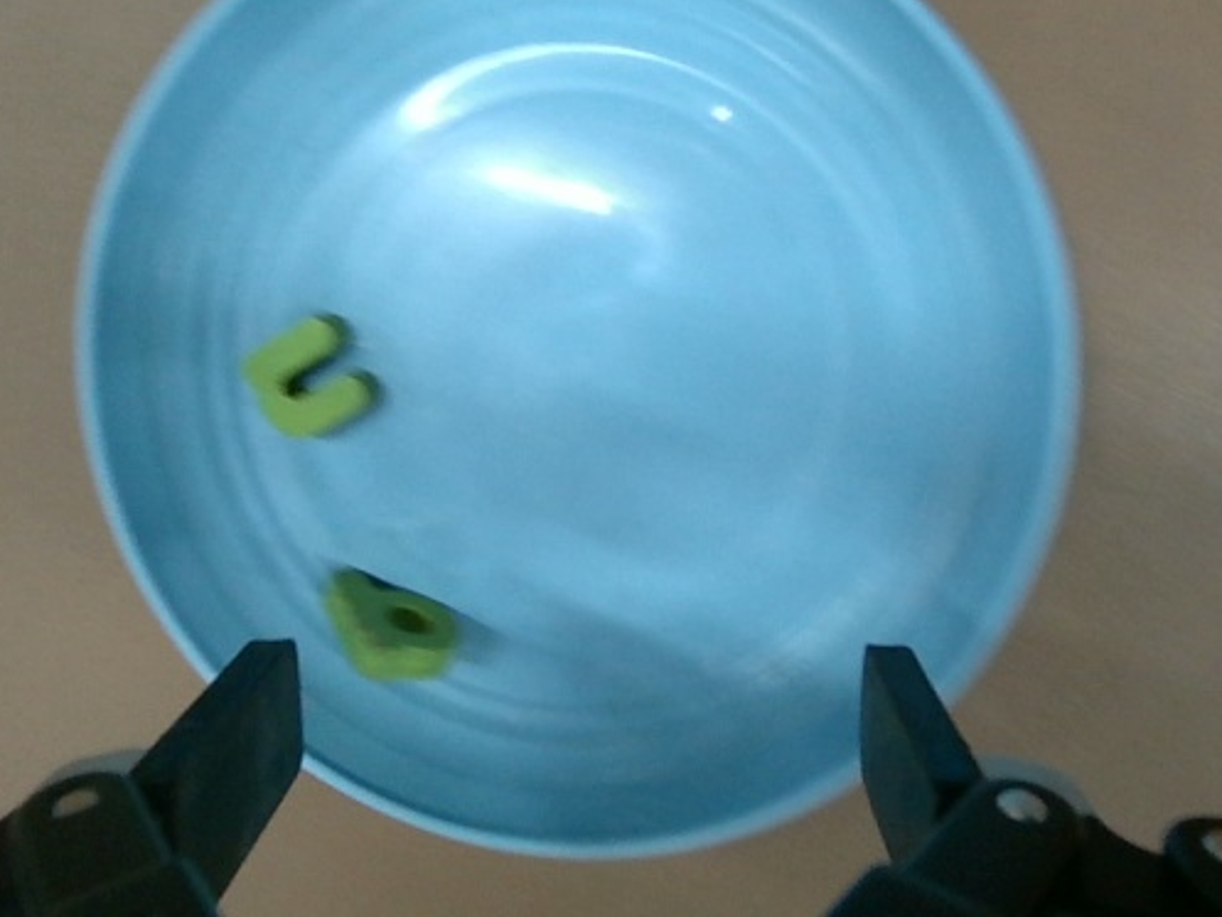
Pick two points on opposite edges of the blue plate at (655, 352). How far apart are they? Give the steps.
Actual size ≈ 19.9 cm
Edge pixels: (79, 357), (1080, 357)
Size in the image = 1080 - 79 = 1001 px
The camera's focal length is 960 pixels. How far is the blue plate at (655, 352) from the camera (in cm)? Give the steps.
Distance = focal length × actual size / size in the image = 960 × 19.9 / 1001 = 19.1 cm
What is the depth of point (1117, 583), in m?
0.206
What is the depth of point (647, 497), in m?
0.208
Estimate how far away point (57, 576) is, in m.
0.233
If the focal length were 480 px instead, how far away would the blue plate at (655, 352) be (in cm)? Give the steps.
Distance = focal length × actual size / size in the image = 480 × 19.9 / 1001 = 9.5 cm
